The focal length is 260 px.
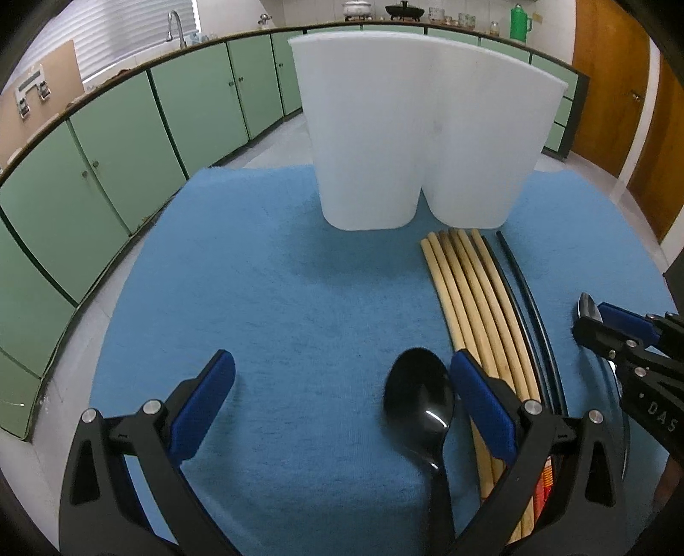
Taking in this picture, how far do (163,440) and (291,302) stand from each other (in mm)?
103

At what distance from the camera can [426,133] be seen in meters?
0.109

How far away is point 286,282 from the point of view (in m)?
0.156

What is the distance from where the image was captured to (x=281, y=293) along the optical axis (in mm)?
152

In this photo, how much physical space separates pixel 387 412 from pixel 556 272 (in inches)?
6.25

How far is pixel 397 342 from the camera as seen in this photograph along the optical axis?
0.422 ft

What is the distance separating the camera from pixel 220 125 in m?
1.165

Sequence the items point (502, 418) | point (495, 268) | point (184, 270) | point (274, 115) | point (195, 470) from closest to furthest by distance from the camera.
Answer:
point (502, 418), point (195, 470), point (495, 268), point (184, 270), point (274, 115)

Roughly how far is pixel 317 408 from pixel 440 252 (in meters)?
0.115

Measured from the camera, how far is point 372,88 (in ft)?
0.291

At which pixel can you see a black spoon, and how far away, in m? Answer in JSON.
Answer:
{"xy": [421, 406], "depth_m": 0.092}

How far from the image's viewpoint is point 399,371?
10.4cm

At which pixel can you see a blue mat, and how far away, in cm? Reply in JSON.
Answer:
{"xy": [278, 308], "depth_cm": 14.5}

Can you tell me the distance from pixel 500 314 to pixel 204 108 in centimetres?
152.2

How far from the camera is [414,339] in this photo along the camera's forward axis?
5.08 inches

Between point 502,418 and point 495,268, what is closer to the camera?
point 502,418

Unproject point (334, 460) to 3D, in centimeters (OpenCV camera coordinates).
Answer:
(-0.4, 8.0, 9.6)

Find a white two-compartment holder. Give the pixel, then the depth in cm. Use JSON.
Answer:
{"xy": [423, 141], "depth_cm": 11.4}

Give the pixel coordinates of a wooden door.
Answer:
[607, 86]

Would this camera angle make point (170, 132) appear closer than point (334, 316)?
No

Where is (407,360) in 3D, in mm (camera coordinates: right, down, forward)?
(27, 34, 107)
